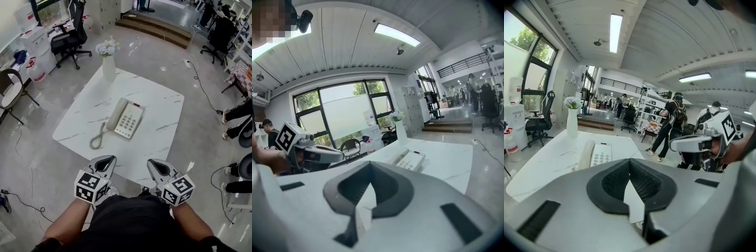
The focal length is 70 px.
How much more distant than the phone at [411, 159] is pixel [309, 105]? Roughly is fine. 5 ft
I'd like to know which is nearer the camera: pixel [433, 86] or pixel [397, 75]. pixel [397, 75]
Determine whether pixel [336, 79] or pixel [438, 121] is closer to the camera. pixel [336, 79]
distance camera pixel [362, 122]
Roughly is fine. 9 ft
